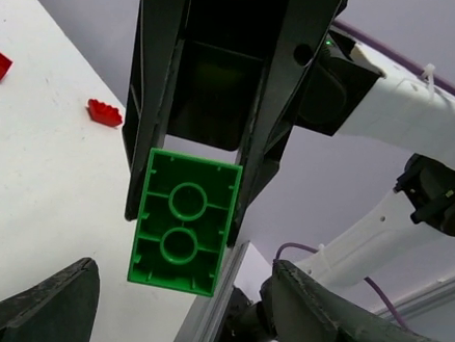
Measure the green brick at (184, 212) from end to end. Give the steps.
Real size ≈ 4.6 cm
Opposite edges: (170, 288), (196, 157)
Apparent size = √((196 - 170)² + (288 - 157)²) = 134 px
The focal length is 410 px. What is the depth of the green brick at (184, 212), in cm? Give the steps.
Distance from the camera = focal length × real size / apparent size = 410 × 4.6 / 134 = 14.1 cm
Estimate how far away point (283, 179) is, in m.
0.836
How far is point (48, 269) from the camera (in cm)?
44.3
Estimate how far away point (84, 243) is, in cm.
50.8
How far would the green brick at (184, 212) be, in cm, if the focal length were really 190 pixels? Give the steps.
Distance from the camera = focal length × real size / apparent size = 190 × 4.6 / 134 = 6.5 cm
